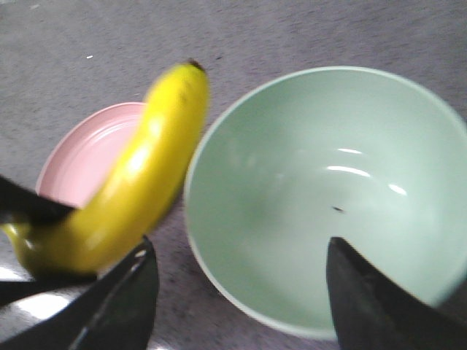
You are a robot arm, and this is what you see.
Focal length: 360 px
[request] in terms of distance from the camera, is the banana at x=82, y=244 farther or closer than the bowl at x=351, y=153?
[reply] closer
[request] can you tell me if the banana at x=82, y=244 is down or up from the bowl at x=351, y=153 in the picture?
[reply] down
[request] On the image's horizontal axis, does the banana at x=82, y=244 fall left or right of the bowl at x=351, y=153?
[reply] left
